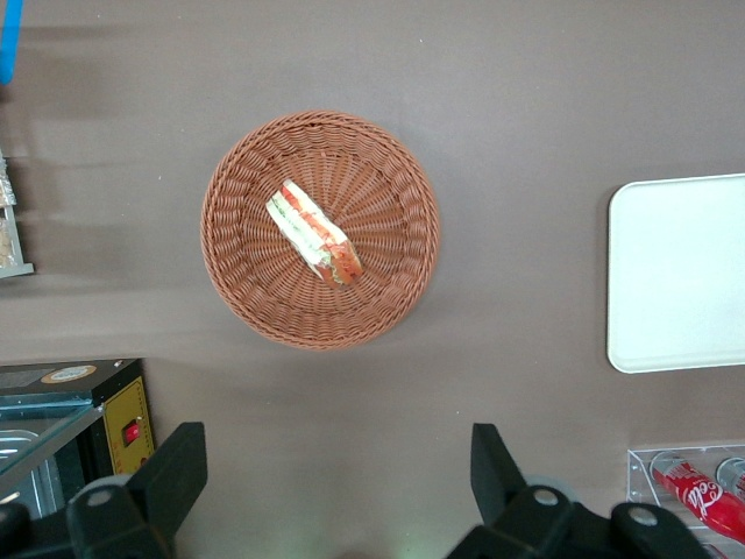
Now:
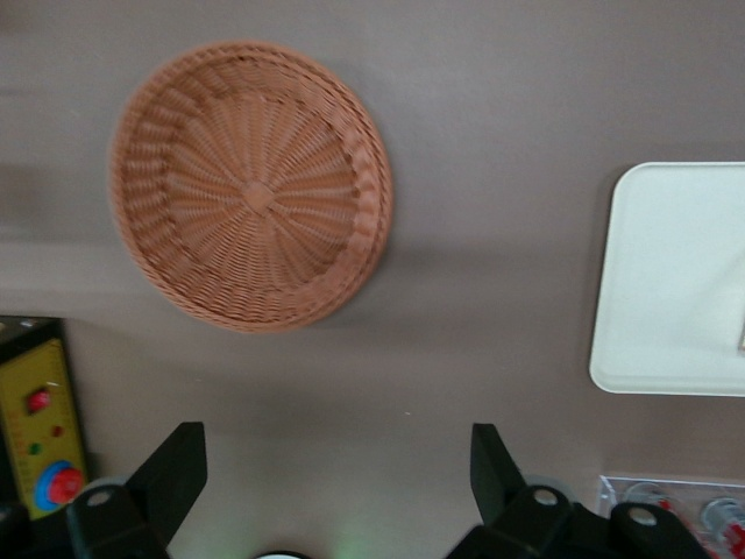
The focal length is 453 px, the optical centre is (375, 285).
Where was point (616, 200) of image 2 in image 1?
[612, 214]
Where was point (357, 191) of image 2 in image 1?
[406, 223]
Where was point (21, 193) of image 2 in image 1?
[108, 249]
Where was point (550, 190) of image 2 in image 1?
[559, 210]
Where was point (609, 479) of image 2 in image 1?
[635, 452]
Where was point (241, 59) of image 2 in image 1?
[311, 125]
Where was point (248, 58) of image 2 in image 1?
[317, 124]
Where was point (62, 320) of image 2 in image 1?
[143, 360]
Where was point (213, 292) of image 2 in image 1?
[286, 319]
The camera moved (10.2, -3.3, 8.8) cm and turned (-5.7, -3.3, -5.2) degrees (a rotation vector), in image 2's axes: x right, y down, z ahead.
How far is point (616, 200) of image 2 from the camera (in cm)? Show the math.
Same point in image 1: (612, 214)
Lens distortion: small
Corrected for the turn = (612, 214) rotated by (5.7, 3.3, 5.2) degrees = (659, 188)
Shift in x = 659 - 616 = 43 px
Pixels from centre = 659 - 375 = 284 px
Depth = (focal length × move right - pixels from centre × move ahead) / shift = (453 × 10.2 - 284 × 8.8) / 43 = (4620.6 - 2499.2) / 43 = 2121.4 / 43 = 49.3 cm
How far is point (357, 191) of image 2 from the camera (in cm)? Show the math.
Same point in image 1: (406, 223)
Lens distortion: small
Corrected for the turn = (406, 223) rotated by (5.7, 3.3, 5.2) degrees = (441, 180)
Shift in x = 441 - 357 = 84 px
Pixels from centre = 441 - 375 = 66 px
Depth = (focal length × move right - pixels from centre × move ahead) / shift = (453 × 10.2 - 66 × 8.8) / 84 = (4620.6 - 580.8) / 84 = 4039.8 / 84 = 48.1 cm
